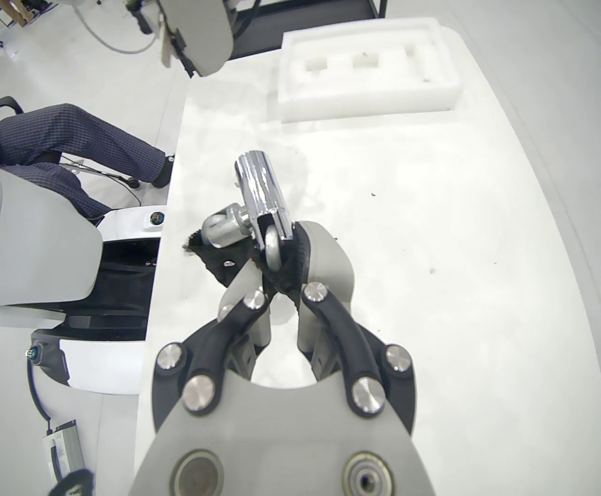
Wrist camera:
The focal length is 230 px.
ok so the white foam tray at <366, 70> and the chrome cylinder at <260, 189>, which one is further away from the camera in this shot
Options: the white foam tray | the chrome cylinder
the white foam tray
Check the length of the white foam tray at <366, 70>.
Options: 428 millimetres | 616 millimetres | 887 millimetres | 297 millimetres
297 millimetres
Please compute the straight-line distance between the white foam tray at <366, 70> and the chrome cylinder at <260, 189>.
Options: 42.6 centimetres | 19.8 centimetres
42.6 centimetres
